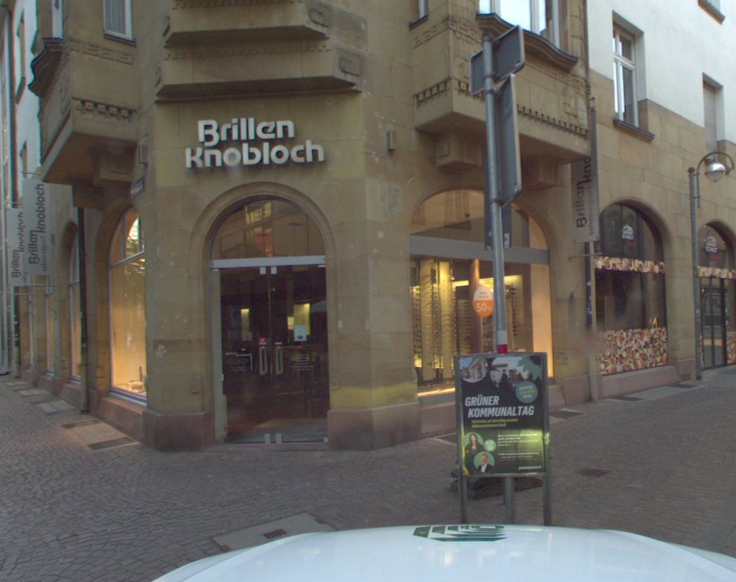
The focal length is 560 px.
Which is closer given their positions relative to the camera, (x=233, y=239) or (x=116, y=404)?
(x=116, y=404)

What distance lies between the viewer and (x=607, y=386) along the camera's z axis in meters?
9.44

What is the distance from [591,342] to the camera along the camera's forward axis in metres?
9.08

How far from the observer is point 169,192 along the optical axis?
23.8 ft

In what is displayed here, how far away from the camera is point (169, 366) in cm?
711

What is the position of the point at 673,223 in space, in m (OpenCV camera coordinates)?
(6.68, -1.47, 11.27)

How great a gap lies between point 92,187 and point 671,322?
11173 millimetres

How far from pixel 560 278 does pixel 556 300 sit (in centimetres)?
39

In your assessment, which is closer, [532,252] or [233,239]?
[532,252]

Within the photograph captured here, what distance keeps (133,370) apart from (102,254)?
2.06m

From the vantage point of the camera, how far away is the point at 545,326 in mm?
9130

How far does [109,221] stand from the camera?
9.83 m

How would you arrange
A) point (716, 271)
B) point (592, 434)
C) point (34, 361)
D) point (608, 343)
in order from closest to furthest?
point (592, 434) < point (608, 343) < point (716, 271) < point (34, 361)

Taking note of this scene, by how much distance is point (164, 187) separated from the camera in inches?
284

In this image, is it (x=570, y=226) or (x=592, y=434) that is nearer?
(x=592, y=434)

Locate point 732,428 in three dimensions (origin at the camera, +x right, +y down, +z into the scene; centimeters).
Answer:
(461, 170, 630)

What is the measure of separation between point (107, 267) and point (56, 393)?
4.76 meters

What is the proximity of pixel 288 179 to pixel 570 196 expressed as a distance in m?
4.83

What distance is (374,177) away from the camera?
6.87m

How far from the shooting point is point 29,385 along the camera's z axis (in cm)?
1740

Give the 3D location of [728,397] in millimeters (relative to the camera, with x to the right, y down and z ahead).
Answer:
(6271, 1812, 8714)

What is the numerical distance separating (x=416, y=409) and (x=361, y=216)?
8.05 feet

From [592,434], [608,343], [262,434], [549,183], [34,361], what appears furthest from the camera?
[34,361]
